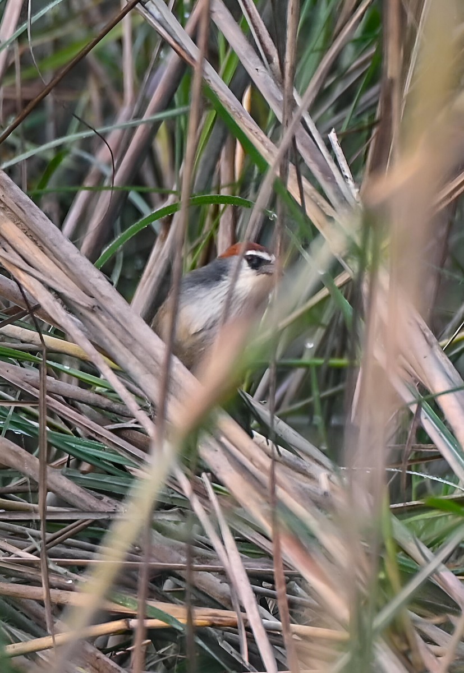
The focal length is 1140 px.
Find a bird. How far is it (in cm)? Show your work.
Position in the image: (217, 299)
Edge pixels: (172, 349), (268, 250)
Apparent size = √((268 - 172)² + (349 - 250)²) = 138 px
Real size ≈ 6.8 cm
Distance = focal length · real size / apparent size = 1140 · 6.8 / 138 = 56.2 cm
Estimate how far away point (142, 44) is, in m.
0.69
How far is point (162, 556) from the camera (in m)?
0.42
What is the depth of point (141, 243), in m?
0.68
